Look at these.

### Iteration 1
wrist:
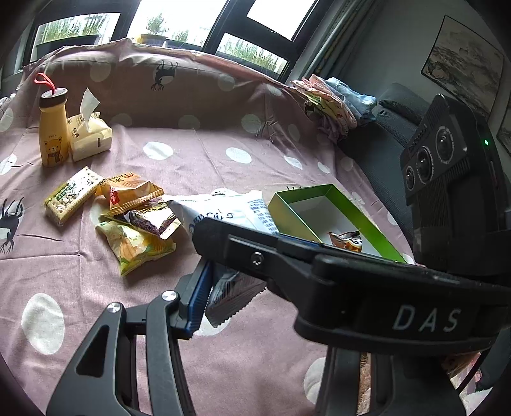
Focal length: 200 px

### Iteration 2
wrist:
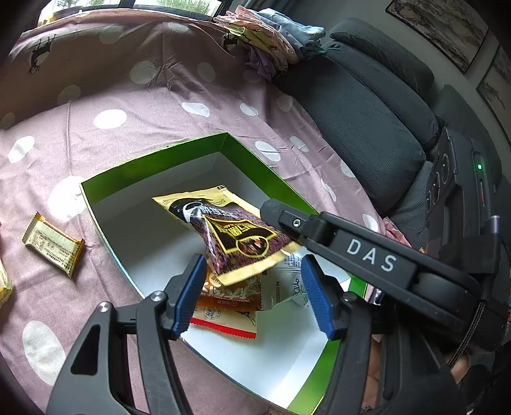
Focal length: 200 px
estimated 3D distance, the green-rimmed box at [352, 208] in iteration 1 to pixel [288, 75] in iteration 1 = 55 inches.
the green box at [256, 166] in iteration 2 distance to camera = 10 inches.
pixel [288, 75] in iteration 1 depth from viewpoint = 51 inches.
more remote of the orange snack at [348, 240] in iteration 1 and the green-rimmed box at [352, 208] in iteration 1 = The green-rimmed box.
